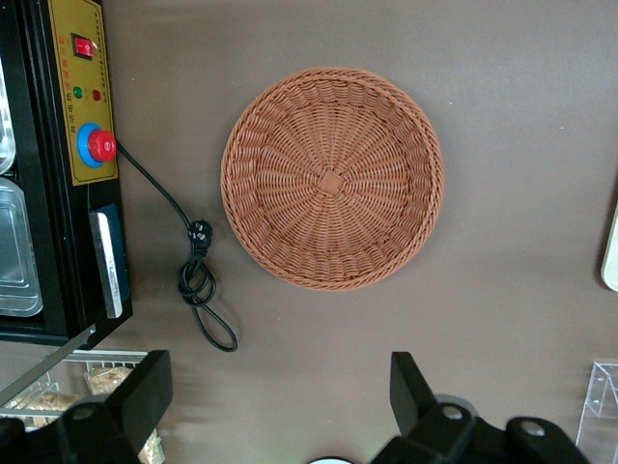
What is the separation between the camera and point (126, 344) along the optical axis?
2.152 feet

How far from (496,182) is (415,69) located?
19.2cm

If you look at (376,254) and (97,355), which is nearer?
(376,254)

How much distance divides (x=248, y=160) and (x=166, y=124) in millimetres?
139

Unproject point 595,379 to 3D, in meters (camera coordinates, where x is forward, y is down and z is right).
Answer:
(0.583, 0.223, 0.444)

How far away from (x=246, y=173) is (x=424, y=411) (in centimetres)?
45.7

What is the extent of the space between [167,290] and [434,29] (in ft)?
1.81

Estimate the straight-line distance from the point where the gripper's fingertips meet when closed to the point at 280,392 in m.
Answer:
0.54

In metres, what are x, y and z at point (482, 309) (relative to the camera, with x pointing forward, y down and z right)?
(0.575, 0.112, 0.263)

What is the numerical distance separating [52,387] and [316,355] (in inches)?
18.29

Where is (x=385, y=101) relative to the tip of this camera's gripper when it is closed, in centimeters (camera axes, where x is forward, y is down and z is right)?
(30.1, -22.0, 10.4)

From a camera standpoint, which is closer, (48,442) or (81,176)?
(48,442)

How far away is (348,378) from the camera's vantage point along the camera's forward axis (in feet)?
2.07

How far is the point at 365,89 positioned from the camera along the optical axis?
0.46m

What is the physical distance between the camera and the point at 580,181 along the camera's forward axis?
0.51 m

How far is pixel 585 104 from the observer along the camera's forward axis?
487mm

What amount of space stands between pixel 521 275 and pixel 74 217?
0.62 meters

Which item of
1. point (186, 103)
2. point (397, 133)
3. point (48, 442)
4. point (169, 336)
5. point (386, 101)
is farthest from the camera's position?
point (169, 336)

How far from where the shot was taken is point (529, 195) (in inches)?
20.61

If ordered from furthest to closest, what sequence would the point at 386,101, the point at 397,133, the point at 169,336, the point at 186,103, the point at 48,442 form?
1. the point at 169,336
2. the point at 186,103
3. the point at 397,133
4. the point at 386,101
5. the point at 48,442

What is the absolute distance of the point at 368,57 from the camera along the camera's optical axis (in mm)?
497

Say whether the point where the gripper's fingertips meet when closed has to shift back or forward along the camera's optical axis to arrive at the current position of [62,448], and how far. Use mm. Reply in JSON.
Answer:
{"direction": "back", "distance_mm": 71}

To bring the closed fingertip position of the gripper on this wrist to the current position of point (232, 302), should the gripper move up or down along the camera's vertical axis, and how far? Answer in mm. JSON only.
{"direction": "down", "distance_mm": 54}

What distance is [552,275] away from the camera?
0.55m

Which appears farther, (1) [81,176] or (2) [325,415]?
(2) [325,415]

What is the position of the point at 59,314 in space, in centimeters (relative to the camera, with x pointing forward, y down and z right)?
(48.7, 10.1, -33.0)

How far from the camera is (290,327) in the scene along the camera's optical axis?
2.020 ft
